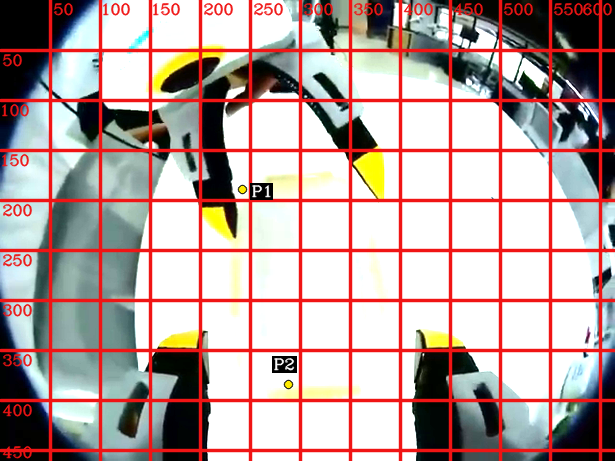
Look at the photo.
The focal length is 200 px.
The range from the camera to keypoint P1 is 27 centimetres.
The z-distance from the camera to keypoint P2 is 16 centimetres.
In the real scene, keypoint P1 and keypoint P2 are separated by 25 centimetres, point to point.
